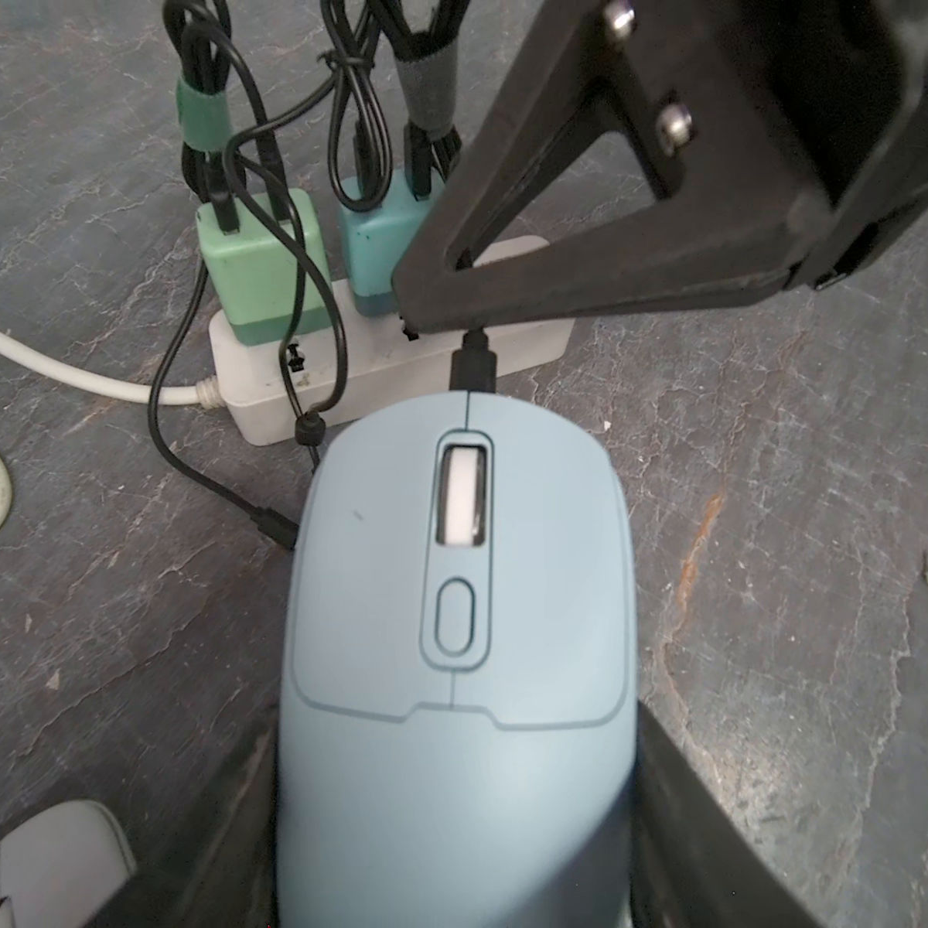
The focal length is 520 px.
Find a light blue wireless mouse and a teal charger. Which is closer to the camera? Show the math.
Light blue wireless mouse: pixel (456, 701), depth: about 7.6 cm
Teal charger: pixel (374, 233), depth: about 18.2 cm
Depths: 7.6 < 18.2
Answer: light blue wireless mouse
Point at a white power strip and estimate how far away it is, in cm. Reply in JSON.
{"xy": [400, 369], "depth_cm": 21.4}
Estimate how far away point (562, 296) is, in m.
0.100
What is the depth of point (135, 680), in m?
0.184
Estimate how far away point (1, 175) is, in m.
0.283
